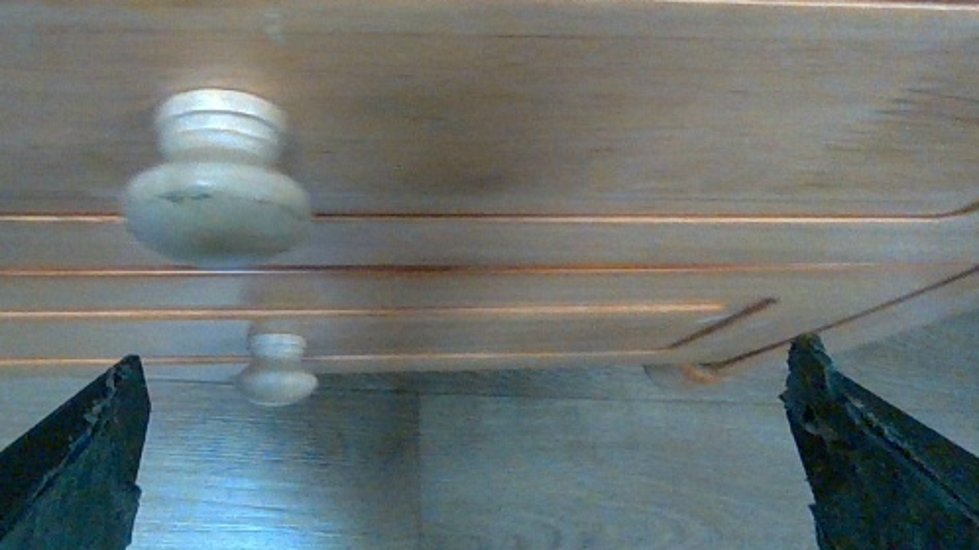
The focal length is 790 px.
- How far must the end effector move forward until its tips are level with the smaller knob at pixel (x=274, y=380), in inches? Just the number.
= 4.0
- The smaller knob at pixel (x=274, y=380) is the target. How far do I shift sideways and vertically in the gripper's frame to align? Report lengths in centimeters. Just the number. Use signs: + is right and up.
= [-4.3, -9.5]
